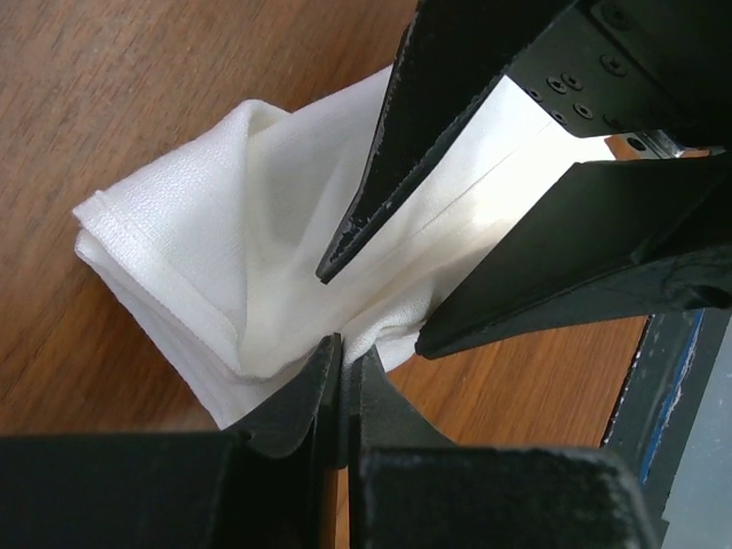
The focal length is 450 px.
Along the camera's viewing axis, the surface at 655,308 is 0.091 metres out.
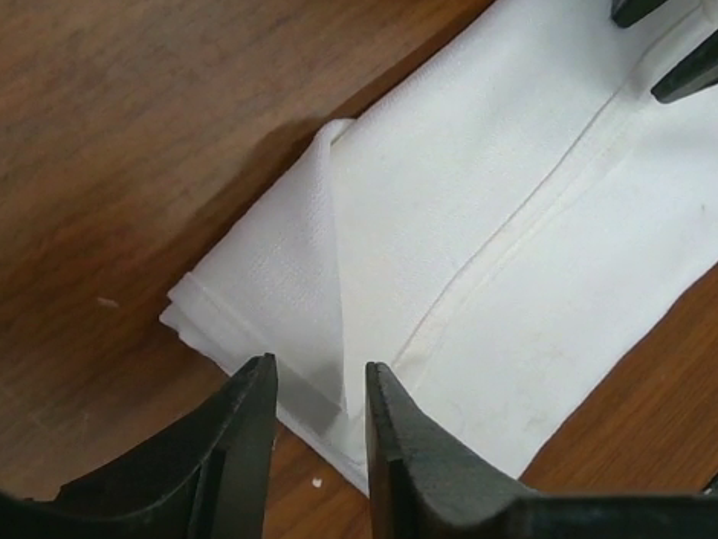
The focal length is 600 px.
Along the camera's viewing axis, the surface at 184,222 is 0.181 metres out.
